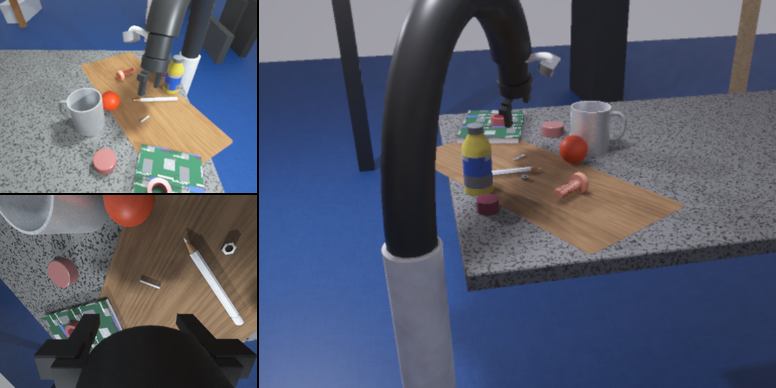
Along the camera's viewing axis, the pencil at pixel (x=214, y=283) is 7.0 in out.
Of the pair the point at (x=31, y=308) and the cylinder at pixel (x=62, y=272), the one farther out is the point at (x=31, y=308).
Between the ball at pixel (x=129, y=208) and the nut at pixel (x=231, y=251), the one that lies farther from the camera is the nut.
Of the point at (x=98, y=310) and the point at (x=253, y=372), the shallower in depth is the point at (x=98, y=310).
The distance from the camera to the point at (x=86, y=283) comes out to 10.6 in.
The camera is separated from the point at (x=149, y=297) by 9.1 in.
